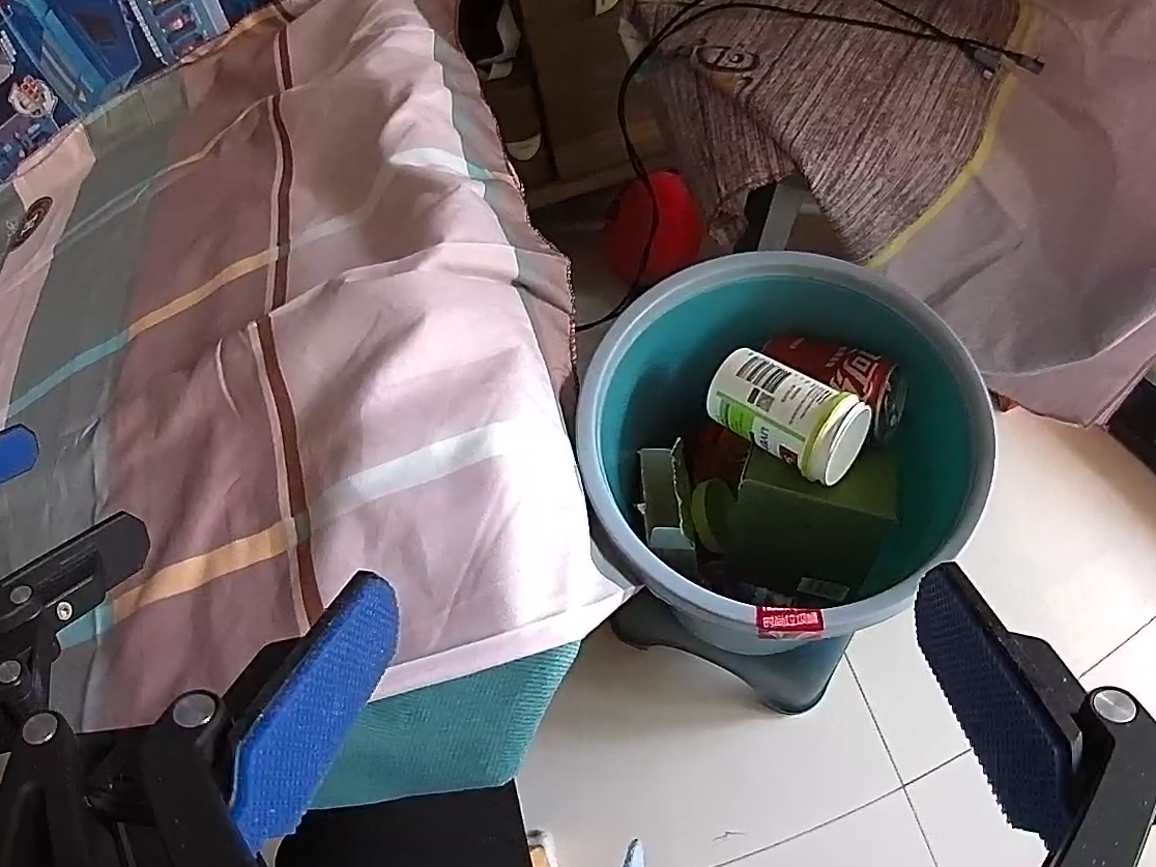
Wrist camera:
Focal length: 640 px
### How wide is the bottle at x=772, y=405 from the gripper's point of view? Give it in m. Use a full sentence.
The bottle at x=772, y=405 is approximately 0.049 m in width.

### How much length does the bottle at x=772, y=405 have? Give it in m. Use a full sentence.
The object referred to as the bottle at x=772, y=405 is roughly 0.096 m long.

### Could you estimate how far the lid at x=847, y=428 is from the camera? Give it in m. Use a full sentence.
The range from the camera to the lid at x=847, y=428 is 0.338 m.

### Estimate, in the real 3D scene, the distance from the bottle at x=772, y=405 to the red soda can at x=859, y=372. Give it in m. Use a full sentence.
The direct distance between the bottle at x=772, y=405 and the red soda can at x=859, y=372 works out to 0.068 m.

